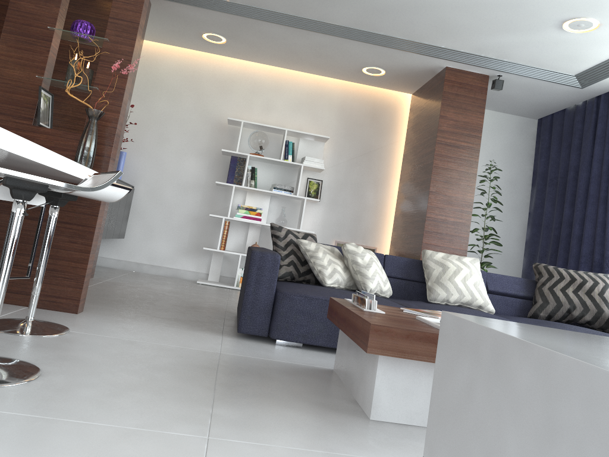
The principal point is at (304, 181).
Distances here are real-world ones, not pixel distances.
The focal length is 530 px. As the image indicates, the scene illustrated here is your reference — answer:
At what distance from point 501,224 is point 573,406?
6.19m

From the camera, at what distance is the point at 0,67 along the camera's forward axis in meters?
2.95

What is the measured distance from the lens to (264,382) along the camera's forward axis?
83.0 inches

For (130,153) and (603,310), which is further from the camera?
(130,153)

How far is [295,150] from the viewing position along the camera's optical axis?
6129 millimetres

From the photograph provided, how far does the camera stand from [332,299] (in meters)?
2.50

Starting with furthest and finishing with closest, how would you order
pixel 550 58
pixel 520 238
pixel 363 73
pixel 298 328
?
pixel 520 238
pixel 363 73
pixel 550 58
pixel 298 328

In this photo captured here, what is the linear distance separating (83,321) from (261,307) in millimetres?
933

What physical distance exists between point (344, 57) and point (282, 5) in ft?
3.75

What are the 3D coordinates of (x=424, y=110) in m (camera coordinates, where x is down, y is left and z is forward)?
(-0.77, -1.29, 5.67)

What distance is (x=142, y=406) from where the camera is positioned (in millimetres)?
1606

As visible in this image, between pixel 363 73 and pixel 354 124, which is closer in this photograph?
pixel 363 73

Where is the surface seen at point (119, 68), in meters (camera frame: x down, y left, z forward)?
(-0.65, 1.06, 3.03)

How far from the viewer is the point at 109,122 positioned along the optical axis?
299 centimetres

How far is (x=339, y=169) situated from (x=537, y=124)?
2517mm

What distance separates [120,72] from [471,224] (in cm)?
452

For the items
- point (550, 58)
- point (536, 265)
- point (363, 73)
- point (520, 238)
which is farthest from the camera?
point (520, 238)

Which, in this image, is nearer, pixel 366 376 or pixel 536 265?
pixel 366 376

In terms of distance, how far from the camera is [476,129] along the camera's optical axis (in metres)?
5.19

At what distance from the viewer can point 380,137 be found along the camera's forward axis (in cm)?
628

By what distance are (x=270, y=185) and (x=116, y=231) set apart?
1740 millimetres

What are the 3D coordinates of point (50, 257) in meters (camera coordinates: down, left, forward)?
(0.42, 1.39, 2.87)

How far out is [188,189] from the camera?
19.4 ft
